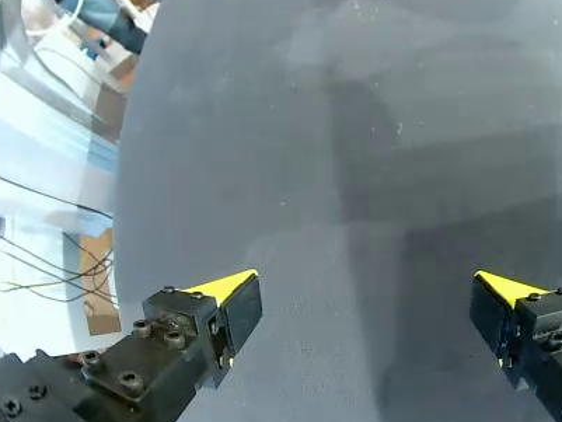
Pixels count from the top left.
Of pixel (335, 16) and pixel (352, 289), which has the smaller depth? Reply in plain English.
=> Measured from the camera, the closer of pixel (335, 16) and pixel (352, 289) is pixel (352, 289).
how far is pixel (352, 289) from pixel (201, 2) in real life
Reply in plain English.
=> The distance of pixel (201, 2) from pixel (352, 289) is about 18.1 inches.
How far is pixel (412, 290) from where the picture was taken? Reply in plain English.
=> The distance from the camera to pixel (412, 290) comes out to 8.7 inches.
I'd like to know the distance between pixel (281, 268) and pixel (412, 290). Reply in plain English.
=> Between pixel (281, 268) and pixel (412, 290), the distance is 4.5 inches.
